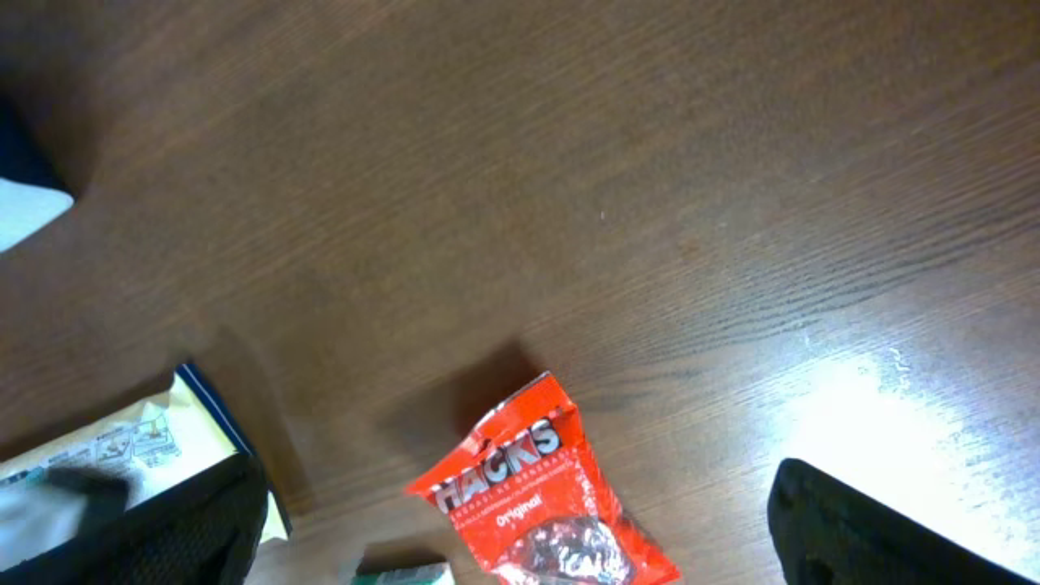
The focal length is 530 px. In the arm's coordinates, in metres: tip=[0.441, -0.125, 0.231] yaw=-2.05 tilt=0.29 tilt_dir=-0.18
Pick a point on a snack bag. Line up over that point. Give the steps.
Snack bag: pixel (522, 493)
Spot straight below the gripper: (550, 288)
Error right in the picture ≈ -0.013 m
Error up in the picture ≈ -0.118 m
Picture right, in the arm's axes = (cos(yaw), sin(yaw)) = (cos(-2.05), sin(-2.05)) = (-0.461, -0.887)
Picture up, in the arm's axes = (-sin(yaw), cos(yaw)) = (0.887, -0.461)
Move = error right * picture right + error up * picture up = -0.013 * (-0.461, -0.887) + (-0.118) * (0.887, -0.461) = (-0.099, 0.066) m
Target = tip + move = (0.441, -0.125) + (-0.099, 0.066) = (0.342, -0.059) m
Distance to move = sqrt((-0.099)^2 + 0.066^2) = 0.119 m
Lined up already (within 0.02 m)? 0.119 >= 0.02, so no
